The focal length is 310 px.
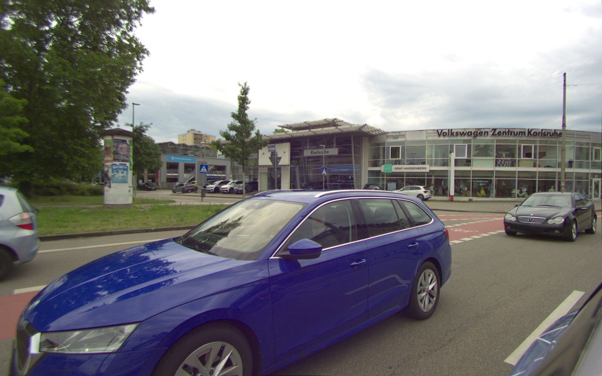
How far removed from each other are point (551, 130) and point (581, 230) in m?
27.8

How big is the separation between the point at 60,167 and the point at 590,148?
52.9 metres

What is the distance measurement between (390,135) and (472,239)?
89.7ft

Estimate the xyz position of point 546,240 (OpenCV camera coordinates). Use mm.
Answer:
(7163, 1543, 8919)

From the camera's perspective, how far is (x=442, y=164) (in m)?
35.9

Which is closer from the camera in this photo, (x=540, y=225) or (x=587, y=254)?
(x=587, y=254)

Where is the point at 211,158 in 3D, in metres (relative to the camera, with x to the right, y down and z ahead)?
(-20.95, -6.08, 76.02)

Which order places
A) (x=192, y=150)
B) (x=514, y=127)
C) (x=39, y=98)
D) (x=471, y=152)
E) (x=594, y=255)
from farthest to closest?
(x=192, y=150) → (x=471, y=152) → (x=514, y=127) → (x=39, y=98) → (x=594, y=255)

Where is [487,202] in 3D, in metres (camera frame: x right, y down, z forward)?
(16.98, 1.59, 27.77)

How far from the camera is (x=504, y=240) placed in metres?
8.80

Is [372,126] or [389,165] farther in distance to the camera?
[389,165]

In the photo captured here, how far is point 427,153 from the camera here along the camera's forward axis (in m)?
33.4

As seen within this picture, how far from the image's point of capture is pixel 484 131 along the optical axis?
3165cm

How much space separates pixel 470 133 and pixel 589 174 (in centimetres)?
1536

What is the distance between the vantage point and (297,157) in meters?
42.4

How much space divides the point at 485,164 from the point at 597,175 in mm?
14398

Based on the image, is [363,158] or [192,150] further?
[192,150]

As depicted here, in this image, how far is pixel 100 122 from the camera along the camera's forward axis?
24.5 meters

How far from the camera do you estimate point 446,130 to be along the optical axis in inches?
1285

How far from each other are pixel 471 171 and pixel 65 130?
38.8 metres

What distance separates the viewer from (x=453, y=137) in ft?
106

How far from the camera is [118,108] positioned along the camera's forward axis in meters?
25.6

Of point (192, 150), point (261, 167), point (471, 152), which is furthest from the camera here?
point (192, 150)
